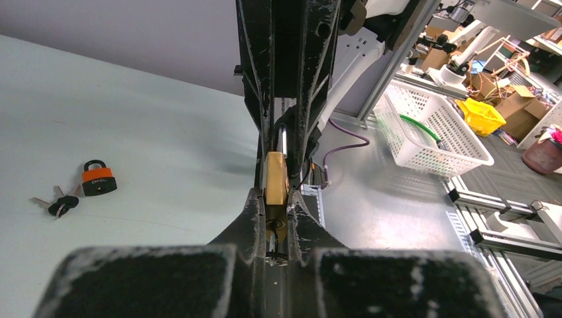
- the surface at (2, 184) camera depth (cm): 42.8
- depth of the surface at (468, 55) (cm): 120.7
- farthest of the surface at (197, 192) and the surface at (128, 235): surface at (197, 192)
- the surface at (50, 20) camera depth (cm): 69.3
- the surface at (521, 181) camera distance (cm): 262.1
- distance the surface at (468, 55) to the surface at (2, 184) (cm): 152.2
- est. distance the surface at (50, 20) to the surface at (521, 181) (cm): 343.3
